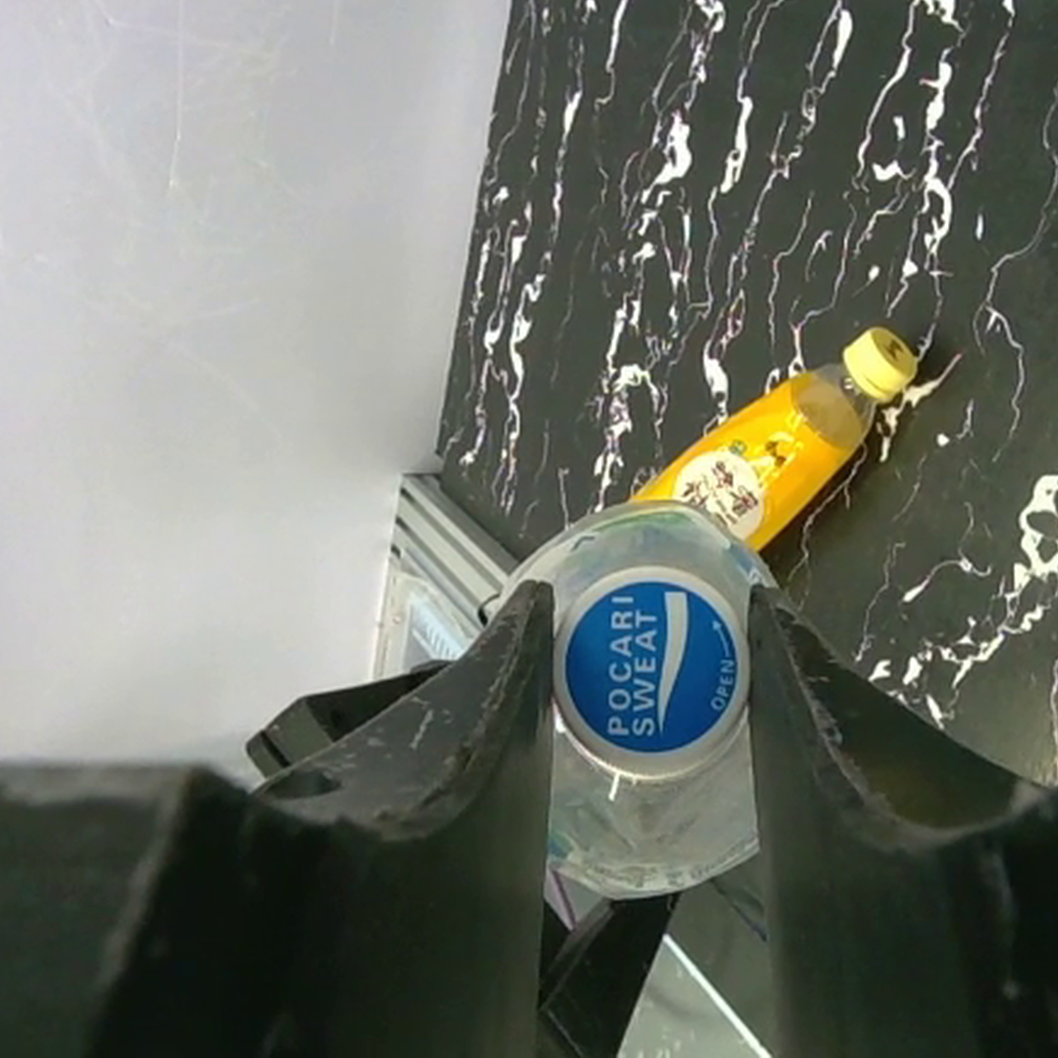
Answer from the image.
Thinking about the orange juice bottle, would the blue cap at (649, 644) need to go farther away from the camera or closer to the camera to end up in the same spot?
(A) closer (B) farther
B
Would you say the blue cap at (649, 644) is wider than 1 centimeter?
(A) Yes (B) No
A
Image-space vertical direction needed to move the orange juice bottle onto the blue cap at (649, 644): up or down?
(A) up (B) down
B
Toward which side of the image, left or right, must the orange juice bottle move to be horizontally centred?
(A) right (B) left
B
